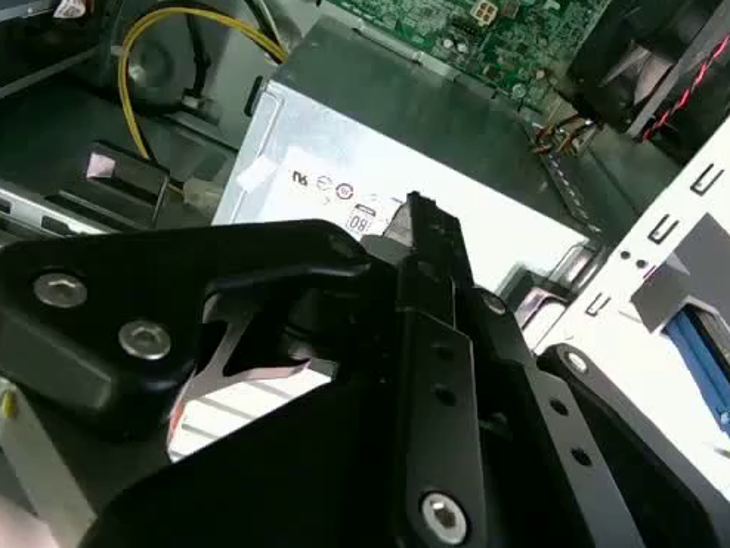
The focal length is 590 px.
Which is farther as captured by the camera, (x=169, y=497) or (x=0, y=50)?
(x=0, y=50)

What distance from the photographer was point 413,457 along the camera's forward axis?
70mm

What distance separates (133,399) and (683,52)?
0.20 m

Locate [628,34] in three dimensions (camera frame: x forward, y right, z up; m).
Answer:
(0.236, 0.109, 0.099)

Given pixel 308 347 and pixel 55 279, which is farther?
pixel 308 347

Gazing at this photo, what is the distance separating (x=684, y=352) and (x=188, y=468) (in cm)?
36.4

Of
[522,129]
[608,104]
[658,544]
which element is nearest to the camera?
[658,544]

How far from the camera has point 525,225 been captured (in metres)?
0.22

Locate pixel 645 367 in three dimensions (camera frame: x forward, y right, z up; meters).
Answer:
(0.456, 0.222, -0.074)

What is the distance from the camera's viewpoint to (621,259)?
0.696ft

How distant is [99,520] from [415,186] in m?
0.17

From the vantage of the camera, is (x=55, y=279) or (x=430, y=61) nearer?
(x=55, y=279)

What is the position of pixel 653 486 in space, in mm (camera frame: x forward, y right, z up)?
(95, 48, -35)

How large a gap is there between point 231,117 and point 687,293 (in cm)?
30.8

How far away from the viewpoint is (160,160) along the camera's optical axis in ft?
1.07

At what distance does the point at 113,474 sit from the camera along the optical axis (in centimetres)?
7.1

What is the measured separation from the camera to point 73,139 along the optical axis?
0.30 metres

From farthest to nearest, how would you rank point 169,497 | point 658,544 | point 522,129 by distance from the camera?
1. point 522,129
2. point 658,544
3. point 169,497

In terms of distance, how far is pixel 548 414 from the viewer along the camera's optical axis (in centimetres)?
9.0

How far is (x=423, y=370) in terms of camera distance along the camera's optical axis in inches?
3.45

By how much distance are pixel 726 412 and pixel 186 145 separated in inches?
13.38

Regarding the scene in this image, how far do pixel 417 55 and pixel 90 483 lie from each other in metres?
0.31

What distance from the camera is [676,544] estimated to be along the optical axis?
88mm
